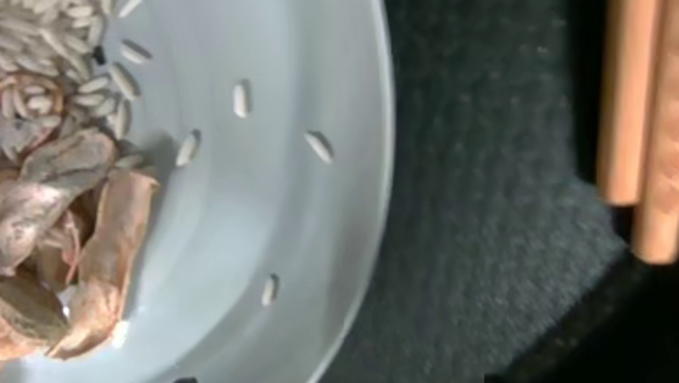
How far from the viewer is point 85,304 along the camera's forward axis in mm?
123

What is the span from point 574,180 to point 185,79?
7.9 cm

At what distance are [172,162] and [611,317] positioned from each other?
0.322 ft

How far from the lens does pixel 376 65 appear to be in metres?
0.102

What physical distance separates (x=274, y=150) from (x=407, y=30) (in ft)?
0.114

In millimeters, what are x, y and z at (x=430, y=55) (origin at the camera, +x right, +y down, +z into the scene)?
(17, -25, 107)

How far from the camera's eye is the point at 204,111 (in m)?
0.113

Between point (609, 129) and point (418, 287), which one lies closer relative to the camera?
point (609, 129)

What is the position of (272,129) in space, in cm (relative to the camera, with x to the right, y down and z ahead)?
(-1.3, -1.2, 11.4)

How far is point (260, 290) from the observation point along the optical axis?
0.125 m

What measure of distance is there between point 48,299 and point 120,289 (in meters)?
0.015

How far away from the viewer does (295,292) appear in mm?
121

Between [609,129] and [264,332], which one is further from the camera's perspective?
[264,332]

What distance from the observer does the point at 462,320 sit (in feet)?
0.413

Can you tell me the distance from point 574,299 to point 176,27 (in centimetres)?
9.8

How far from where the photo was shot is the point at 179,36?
108 mm

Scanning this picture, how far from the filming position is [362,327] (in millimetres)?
130

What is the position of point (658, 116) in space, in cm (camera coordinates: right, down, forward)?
(5.5, -1.3, 9.7)

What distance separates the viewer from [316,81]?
10.9 centimetres

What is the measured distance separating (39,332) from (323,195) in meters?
0.066
